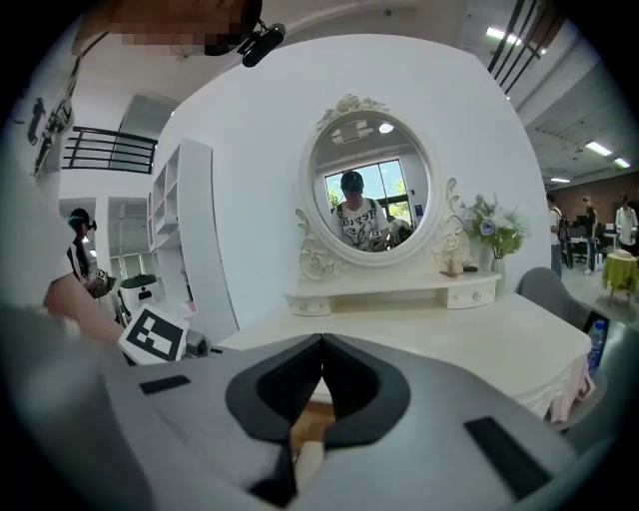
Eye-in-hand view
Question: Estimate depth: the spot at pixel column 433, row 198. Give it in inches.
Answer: 16.9 inches, roughly.

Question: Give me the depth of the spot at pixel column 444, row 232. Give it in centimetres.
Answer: About 42.9 centimetres.

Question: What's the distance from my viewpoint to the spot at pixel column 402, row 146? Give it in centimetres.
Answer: I'd say 46.1 centimetres.

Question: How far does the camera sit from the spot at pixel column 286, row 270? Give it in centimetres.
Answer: It's about 71.0 centimetres away.

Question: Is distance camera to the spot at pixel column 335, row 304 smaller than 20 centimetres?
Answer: No.

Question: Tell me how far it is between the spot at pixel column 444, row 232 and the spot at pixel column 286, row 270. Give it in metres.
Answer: The distance is about 0.672 metres.

